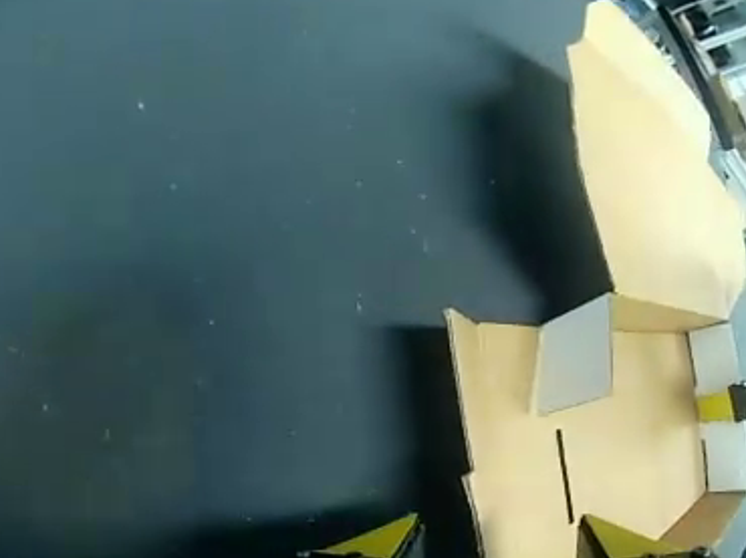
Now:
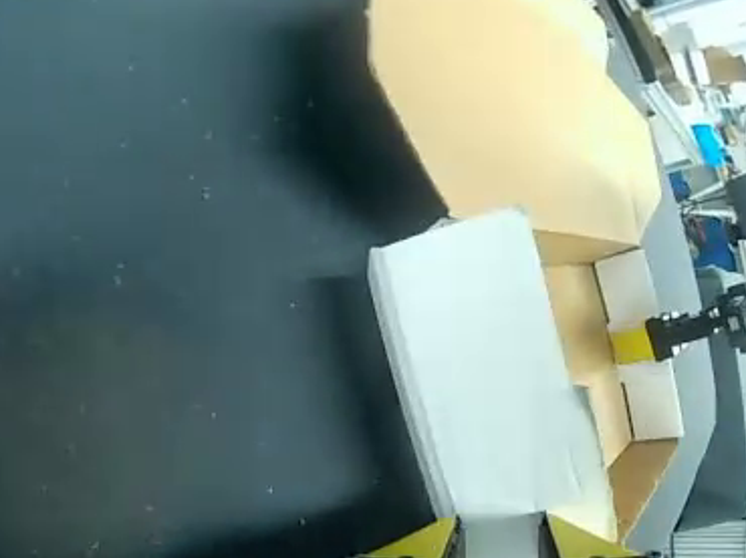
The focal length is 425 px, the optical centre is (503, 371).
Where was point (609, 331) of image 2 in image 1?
[696, 393]
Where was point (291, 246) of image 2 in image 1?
[490, 302]
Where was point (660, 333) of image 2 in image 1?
[740, 397]
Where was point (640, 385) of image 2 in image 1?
[718, 442]
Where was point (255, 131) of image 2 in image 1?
[459, 200]
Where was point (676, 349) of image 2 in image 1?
out of view
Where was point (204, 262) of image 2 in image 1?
[430, 305]
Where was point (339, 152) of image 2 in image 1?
[519, 226]
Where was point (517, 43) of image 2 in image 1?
[654, 147]
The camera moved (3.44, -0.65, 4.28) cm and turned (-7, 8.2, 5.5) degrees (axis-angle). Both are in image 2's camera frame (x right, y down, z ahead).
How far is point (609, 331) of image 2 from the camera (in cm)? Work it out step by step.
Same point in image 1: (696, 393)
Lens distortion: too large to triangulate
Depth ≈ 28.5 cm
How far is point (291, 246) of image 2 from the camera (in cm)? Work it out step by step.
Same point in image 1: (490, 302)
Lens distortion: too large to triangulate
Depth ≈ 11.7 cm
